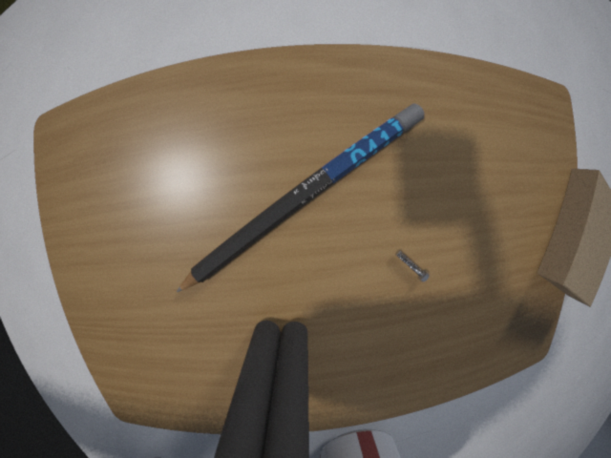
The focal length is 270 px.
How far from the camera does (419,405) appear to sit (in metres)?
0.146

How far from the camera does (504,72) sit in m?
0.109

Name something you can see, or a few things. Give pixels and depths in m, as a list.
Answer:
- bolt (413,267): 0.121 m
- box (580,238): 0.105 m
- pencil (303,194): 0.108 m

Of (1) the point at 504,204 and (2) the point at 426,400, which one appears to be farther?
(2) the point at 426,400

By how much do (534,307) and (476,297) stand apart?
0.064m

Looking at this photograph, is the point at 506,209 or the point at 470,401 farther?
the point at 470,401

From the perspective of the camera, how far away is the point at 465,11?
0.334ft

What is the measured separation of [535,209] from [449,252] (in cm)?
7.0

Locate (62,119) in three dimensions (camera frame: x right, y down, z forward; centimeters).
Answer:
(-13.2, -5.9, 10.0)

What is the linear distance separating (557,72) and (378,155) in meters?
0.160

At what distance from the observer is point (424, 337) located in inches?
5.29

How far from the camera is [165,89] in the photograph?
0.338 ft

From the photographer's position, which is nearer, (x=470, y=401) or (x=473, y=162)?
(x=473, y=162)

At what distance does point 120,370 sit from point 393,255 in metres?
0.174

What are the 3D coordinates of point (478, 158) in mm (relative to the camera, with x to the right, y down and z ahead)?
(88, -36, 118)

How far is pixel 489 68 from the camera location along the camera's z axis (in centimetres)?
10.9

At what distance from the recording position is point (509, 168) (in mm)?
120

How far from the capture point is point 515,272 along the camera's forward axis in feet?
0.433
